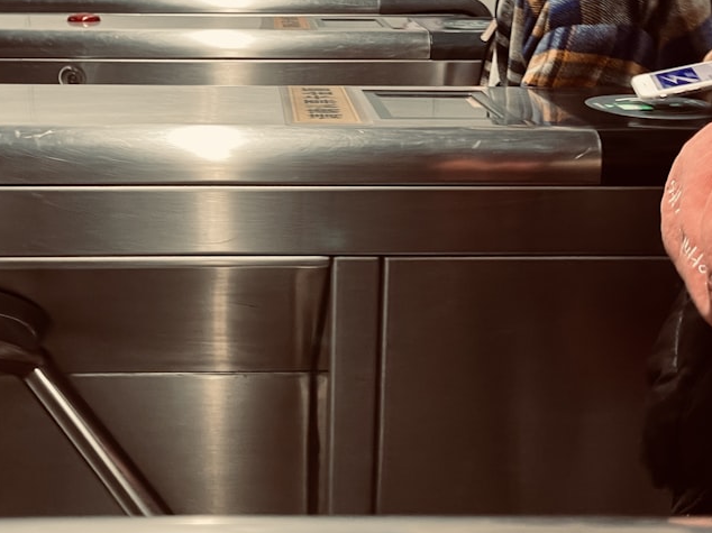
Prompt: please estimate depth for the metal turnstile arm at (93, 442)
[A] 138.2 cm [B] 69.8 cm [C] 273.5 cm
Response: A

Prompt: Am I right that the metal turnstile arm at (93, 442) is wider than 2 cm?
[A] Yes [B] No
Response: A

